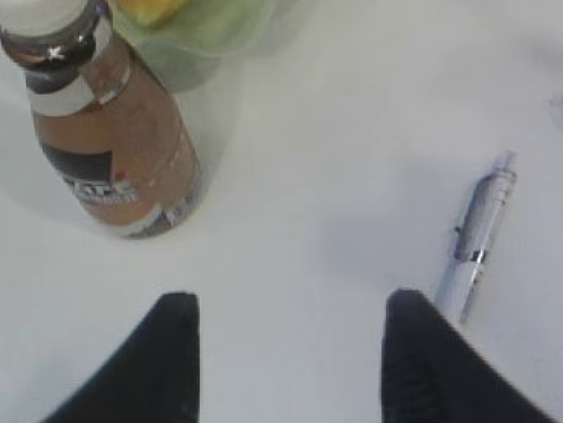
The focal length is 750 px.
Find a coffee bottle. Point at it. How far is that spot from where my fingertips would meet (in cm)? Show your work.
Where the fingertips would meet: pixel (289, 345), depth ≈ 12.0 cm
Coffee bottle: pixel (113, 138), depth ≈ 28.5 cm
Forward = object depth − fingertip depth = 28.5 − 12.0 = 16.5 cm
Right of the fingertips ≈ -6.4 cm
Down from the fingertips ≈ -3.5 cm
Distance = √(forward² + right² + down²) = √(16.5² + (-6.4)² + (-3.5)²) = 18.0 cm
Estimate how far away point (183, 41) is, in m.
0.408
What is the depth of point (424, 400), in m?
0.092
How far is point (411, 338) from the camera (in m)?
0.100
